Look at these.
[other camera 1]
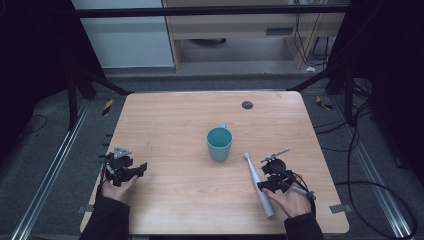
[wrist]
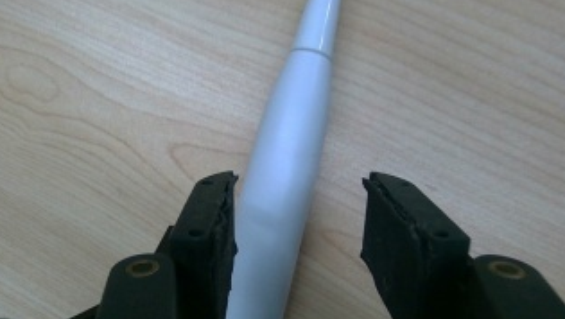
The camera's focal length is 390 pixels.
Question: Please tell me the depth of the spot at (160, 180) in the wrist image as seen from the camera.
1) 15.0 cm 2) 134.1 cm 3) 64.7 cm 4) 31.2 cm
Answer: 1

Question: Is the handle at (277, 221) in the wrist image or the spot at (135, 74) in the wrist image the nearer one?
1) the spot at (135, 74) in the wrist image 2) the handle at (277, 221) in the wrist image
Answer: 2

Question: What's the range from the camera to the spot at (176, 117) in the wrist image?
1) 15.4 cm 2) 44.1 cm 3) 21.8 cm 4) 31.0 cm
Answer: 1

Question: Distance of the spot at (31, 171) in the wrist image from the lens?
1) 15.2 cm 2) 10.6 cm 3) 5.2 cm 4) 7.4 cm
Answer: 1

